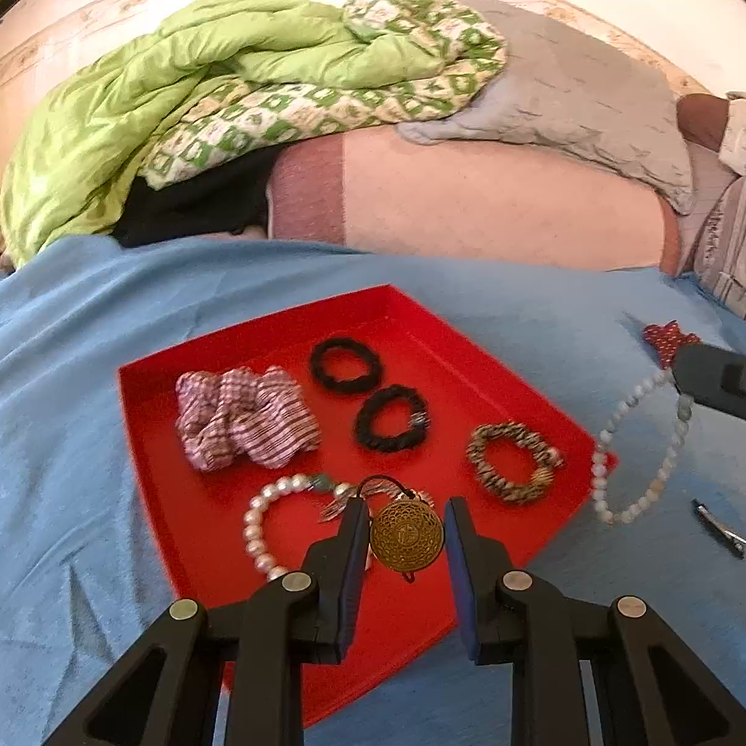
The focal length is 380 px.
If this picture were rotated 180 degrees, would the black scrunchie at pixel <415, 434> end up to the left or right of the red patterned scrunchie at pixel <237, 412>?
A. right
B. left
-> B.
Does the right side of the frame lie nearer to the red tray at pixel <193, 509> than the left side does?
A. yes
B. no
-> B.
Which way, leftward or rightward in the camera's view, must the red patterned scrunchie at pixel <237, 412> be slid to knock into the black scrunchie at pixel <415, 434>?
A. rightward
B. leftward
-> A.
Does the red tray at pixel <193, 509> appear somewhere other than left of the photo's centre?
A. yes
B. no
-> B.
